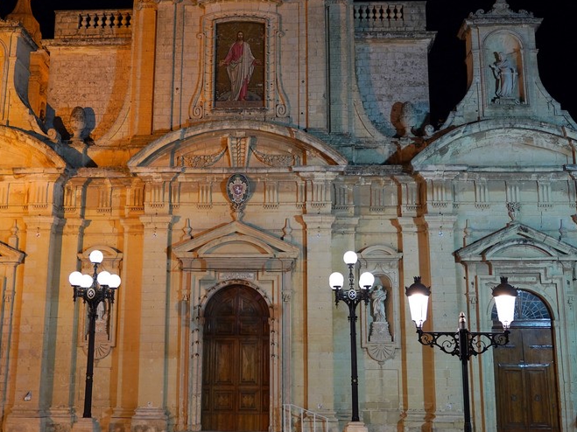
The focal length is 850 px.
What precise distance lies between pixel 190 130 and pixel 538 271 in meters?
10.3

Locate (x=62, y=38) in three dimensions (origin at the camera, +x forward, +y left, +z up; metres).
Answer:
(27.01, 7.28, 5.74)

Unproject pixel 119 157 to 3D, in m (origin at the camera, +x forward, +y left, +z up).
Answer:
(24.99, 4.99, 1.72)

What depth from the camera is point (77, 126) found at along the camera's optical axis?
2515cm

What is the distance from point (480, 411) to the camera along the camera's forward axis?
22.8 metres

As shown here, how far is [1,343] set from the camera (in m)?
23.8

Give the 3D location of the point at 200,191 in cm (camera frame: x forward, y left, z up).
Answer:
(2402, 250, 71)

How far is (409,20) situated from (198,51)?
6.80 meters

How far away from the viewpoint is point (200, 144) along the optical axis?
24.2 m

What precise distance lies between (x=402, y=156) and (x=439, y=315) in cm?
466

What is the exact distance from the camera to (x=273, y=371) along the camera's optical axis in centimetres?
2303

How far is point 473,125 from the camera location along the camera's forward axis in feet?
77.8

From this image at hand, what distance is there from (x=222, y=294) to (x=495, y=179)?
8250mm

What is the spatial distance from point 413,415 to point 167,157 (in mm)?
9619

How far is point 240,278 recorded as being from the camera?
23.6 meters

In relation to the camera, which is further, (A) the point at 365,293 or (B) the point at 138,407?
(B) the point at 138,407

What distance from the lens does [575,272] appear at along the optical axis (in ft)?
77.3

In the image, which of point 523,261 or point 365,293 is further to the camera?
point 523,261

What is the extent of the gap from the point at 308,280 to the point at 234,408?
3.99m

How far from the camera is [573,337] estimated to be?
2318cm
